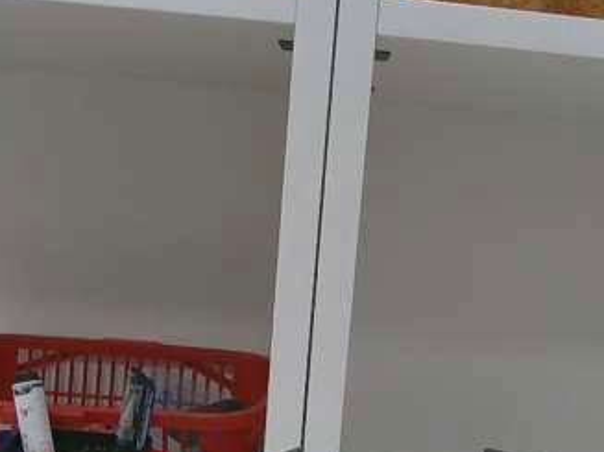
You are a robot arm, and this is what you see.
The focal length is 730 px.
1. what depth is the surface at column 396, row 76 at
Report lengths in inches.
18.2 inches
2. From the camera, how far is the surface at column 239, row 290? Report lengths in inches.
23.5 inches
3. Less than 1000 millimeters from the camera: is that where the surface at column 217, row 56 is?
Yep
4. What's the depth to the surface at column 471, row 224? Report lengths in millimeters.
587 millimeters
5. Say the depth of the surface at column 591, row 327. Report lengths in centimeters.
58.9 centimeters
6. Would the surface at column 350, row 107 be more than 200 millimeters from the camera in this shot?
Yep
